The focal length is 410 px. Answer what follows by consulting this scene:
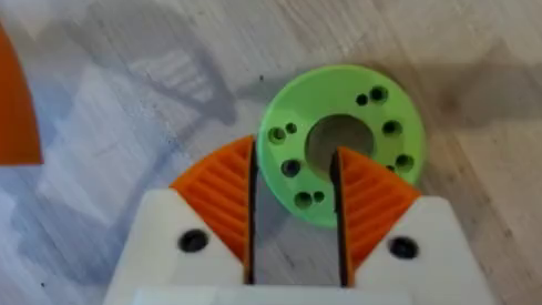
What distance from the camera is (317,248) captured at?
0.245m

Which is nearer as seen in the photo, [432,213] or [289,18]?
[432,213]

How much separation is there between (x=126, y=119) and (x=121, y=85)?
2.0 centimetres

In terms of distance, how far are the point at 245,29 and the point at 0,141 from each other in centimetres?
16.5

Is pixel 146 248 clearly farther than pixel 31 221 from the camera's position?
No

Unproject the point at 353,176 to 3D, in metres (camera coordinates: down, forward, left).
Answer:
(0.010, 0.167, -0.034)

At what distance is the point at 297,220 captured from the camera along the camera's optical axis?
0.801ft

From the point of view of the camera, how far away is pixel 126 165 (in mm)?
254

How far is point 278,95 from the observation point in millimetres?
219

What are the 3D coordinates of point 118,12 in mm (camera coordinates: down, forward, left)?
(-82, 239, 89)

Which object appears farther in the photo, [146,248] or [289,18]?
[289,18]

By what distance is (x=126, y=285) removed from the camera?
0.126 meters

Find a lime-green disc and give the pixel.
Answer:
(341, 141)

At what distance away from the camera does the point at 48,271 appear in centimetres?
27.4

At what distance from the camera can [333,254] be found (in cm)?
24.5

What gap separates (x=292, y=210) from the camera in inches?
8.93

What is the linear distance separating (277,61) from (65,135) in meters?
0.140
